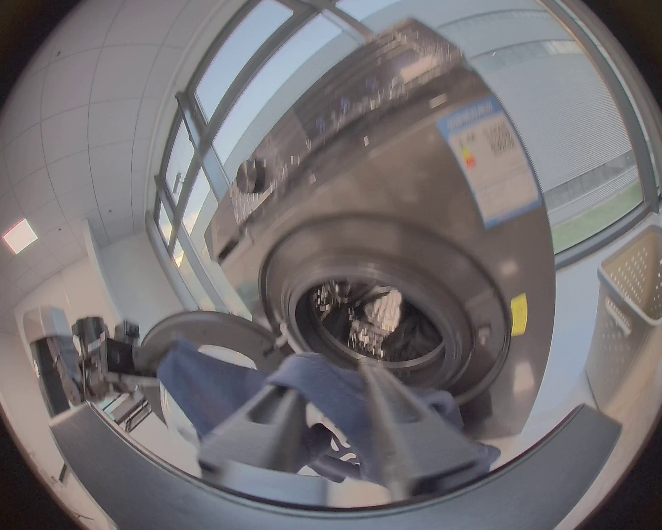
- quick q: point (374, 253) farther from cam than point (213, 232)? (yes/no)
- no
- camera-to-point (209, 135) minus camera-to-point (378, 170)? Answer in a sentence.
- Taking point (378, 170) as the reference, point (209, 135) is farther away by 101 centimetres.
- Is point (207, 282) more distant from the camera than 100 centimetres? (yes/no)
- yes
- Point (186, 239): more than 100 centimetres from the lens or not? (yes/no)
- yes
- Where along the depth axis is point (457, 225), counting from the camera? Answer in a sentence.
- From the lens, point (457, 225) is about 15 centimetres away.
